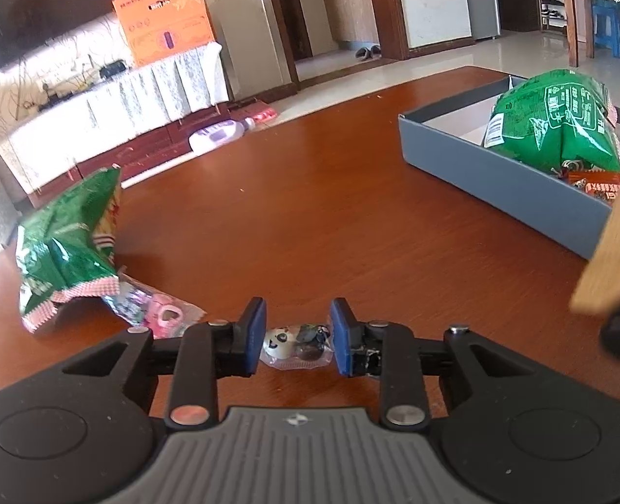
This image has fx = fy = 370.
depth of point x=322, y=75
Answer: about 2.39 meters
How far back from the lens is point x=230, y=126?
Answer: about 1.66 meters
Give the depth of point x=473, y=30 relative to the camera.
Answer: about 2.53 meters
